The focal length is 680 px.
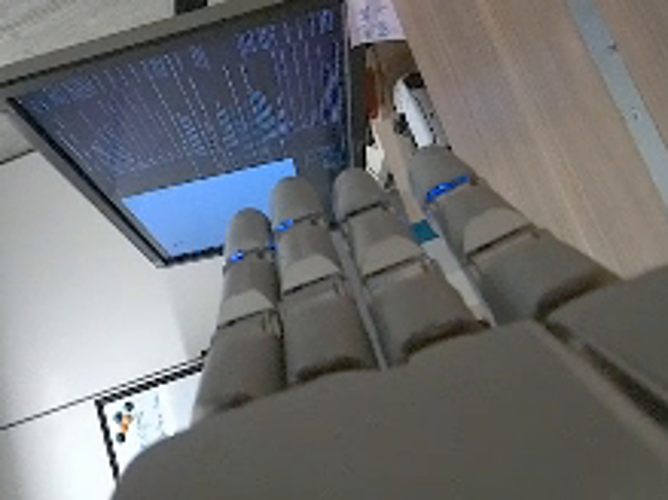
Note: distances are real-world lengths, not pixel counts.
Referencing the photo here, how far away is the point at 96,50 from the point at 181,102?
13.0cm

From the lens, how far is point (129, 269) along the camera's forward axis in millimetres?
2263

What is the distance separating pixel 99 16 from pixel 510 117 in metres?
1.614

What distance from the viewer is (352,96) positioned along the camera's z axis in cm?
79.0

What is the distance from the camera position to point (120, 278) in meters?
2.258

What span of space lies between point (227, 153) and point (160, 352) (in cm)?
151.0

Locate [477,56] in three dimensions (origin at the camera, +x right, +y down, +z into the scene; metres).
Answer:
(0.081, -0.109, 0.437)

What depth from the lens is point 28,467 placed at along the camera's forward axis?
2169 millimetres

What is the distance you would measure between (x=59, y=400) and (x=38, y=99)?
1.811m

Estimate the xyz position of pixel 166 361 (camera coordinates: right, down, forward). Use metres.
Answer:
(-0.572, 0.343, 2.222)

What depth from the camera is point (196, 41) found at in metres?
0.607

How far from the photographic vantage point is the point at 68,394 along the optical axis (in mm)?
2203

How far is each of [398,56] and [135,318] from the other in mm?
1553

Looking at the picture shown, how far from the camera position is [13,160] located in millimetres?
2311

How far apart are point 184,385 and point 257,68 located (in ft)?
4.733

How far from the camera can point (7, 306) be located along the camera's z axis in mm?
2237

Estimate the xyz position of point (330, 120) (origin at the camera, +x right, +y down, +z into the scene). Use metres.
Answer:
(-0.011, -0.146, 0.835)

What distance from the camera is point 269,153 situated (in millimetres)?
879
